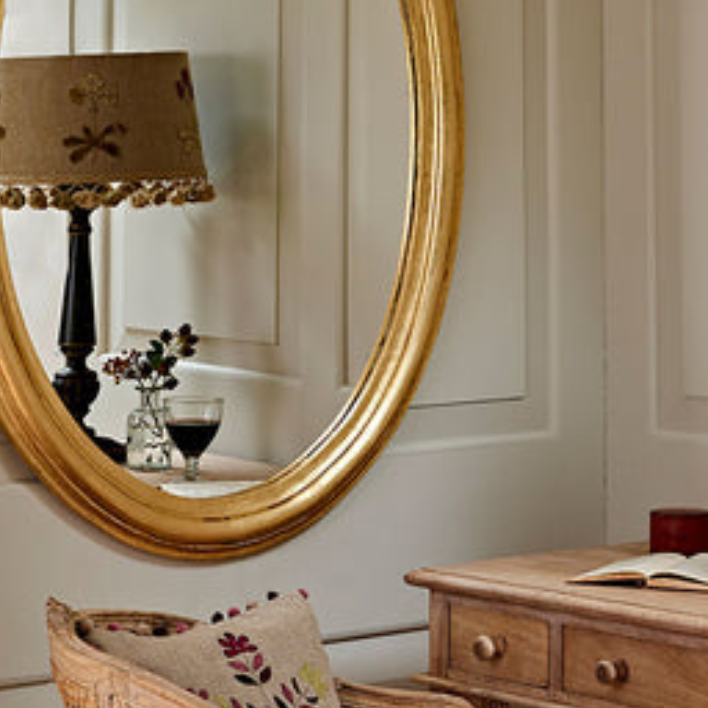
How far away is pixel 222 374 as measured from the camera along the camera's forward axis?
3.46 meters

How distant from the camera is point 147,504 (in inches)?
134

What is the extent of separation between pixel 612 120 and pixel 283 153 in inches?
26.9

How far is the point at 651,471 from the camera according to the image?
3.92 metres

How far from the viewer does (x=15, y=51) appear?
325cm

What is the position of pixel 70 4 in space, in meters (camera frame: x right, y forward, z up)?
(-0.40, 3.30, 0.50)

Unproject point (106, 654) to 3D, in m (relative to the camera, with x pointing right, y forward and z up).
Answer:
(-0.31, 2.84, -0.37)

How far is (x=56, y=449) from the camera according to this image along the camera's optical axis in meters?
3.30

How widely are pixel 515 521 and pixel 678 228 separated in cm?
56

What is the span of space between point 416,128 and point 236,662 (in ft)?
3.60

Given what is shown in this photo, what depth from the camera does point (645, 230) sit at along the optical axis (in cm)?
390

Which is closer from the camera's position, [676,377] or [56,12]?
[56,12]

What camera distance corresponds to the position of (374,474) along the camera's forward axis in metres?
3.72

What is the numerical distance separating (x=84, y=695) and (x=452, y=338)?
122 cm

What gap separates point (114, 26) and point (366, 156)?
0.54 meters

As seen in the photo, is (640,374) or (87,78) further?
(640,374)

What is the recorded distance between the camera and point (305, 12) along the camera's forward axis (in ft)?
11.8

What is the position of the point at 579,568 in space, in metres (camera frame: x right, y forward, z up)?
(0.34, 3.46, -0.32)

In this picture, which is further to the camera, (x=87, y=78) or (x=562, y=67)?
(x=562, y=67)

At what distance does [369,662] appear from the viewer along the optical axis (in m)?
3.72

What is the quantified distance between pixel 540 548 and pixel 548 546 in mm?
20
